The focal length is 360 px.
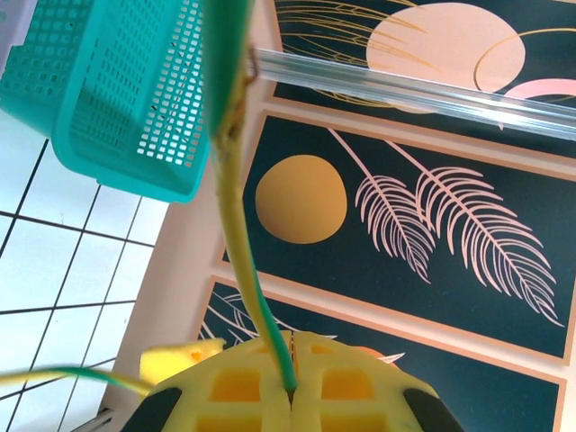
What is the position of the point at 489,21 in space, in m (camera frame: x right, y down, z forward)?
(0.287, -0.279, 0.499)

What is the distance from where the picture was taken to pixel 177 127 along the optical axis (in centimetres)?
49.6

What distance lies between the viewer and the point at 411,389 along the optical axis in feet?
0.209

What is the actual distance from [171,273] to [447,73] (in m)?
0.631

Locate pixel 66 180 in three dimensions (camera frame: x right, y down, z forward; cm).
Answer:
(-25.1, -4.3, 40.3)

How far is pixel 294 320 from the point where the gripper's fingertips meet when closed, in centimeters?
57.8

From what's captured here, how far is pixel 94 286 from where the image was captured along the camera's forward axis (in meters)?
0.502

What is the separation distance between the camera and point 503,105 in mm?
647

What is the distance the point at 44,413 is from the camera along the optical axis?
47.0 cm

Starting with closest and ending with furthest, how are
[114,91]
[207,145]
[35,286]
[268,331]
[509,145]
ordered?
[268,331] < [35,286] < [114,91] < [207,145] < [509,145]

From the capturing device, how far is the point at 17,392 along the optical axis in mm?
416

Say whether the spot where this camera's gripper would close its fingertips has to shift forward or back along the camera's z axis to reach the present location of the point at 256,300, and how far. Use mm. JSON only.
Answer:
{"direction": "back", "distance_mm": 28}

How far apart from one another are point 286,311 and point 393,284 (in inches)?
7.89

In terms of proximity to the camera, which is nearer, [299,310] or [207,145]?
[207,145]

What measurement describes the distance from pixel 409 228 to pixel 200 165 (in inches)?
15.44

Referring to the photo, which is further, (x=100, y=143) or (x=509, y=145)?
(x=509, y=145)

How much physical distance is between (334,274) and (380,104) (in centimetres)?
34.8

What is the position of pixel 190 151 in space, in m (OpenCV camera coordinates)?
(-0.134, -0.092, 0.496)

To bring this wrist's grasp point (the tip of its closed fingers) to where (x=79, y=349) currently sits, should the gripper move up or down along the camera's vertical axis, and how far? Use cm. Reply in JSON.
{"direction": "down", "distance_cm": 15.5}

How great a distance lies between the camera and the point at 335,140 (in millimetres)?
705

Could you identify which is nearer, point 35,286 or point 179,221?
point 35,286

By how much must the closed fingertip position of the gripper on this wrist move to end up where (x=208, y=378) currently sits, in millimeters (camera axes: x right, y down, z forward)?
(-16, -3, -26)

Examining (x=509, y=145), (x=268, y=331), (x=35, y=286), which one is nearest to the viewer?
(x=268, y=331)

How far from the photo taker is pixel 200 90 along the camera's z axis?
19.83 inches

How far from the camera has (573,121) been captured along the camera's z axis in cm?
62.4

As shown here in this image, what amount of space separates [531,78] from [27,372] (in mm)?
840

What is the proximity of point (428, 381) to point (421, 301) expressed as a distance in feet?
0.433
